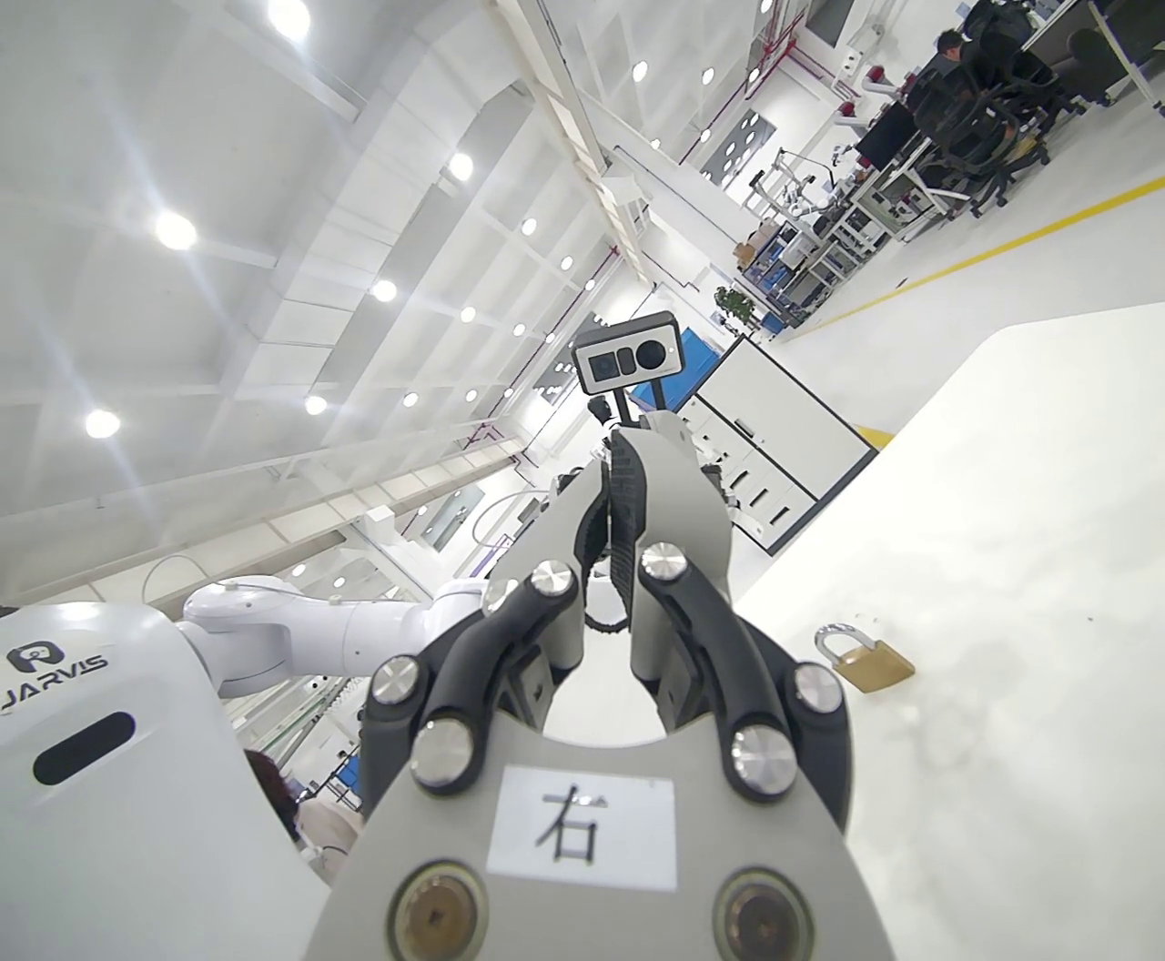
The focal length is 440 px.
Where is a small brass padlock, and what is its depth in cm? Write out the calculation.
Location: (871, 665)
Edges: (821, 628), (895, 684)
Size in the image = √((895 − 821)² + (684 − 628)²) = 93 px
Real size ≈ 6.6 cm
Distance from the camera = focal length × real size ÷ size in the image = 440 × 6.6 ÷ 93 = 31.2 cm
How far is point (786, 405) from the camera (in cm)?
195.8
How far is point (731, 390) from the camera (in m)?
1.964
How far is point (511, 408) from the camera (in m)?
6.605
